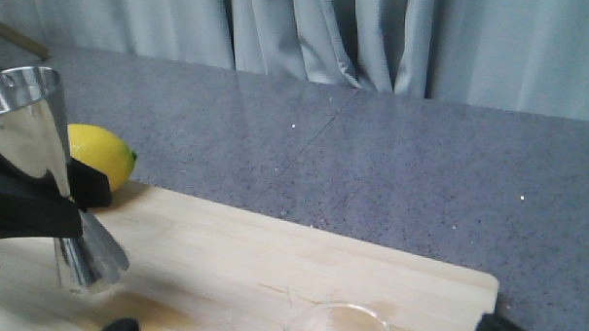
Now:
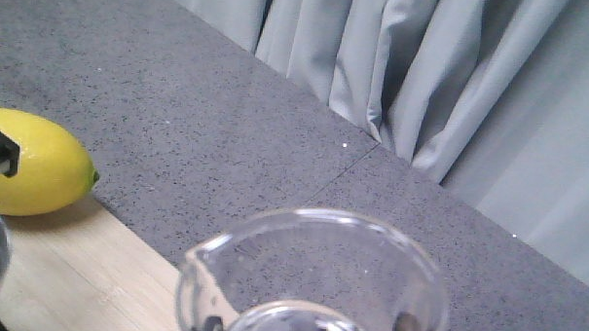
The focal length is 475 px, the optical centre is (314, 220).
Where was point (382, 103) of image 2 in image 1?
[347, 53]
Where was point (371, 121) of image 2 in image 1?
[345, 72]
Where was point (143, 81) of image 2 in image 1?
[153, 112]
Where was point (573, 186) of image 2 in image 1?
[532, 40]
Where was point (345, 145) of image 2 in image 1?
[330, 99]
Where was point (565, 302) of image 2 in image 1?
[569, 137]
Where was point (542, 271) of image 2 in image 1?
[540, 124]
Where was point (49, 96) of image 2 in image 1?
hidden
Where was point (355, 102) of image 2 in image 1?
[327, 64]
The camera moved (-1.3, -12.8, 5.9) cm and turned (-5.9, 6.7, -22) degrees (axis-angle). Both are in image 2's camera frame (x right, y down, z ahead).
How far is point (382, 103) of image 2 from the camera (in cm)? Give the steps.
Same point in image 1: (347, 53)
Lens distortion: small
Without the rotation = (347, 53) rotated by (5.9, -6.7, 22) degrees = (364, 14)
Shift in y = 14 − 103 = -89 px
Pixels from centre = 14 − 220 = -206 px
Depth = (focal length × move down − pixels from centre × move ahead) / shift = (475 × (-12.8) − (-206) × 5.9) / (-89) = (-6080 − (-1215.4)) / (-89) = -4864.6 / (-89) = 54.7 cm
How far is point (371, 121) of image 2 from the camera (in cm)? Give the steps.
Same point in image 1: (345, 72)
Lens distortion: small
Without the rotation = (345, 72) rotated by (5.9, -6.7, 22) degrees = (355, 32)
Shift in y = 32 − 121 = -89 px
Pixels from centre = 32 − 220 = -188 px
Depth = (focal length × move down − pixels from centre × move ahead) / shift = (475 × (-12.8) − (-188) × 5.9) / (-89) = (-6080 − (-1109.2)) / (-89) = -4970.8 / (-89) = 55.9 cm
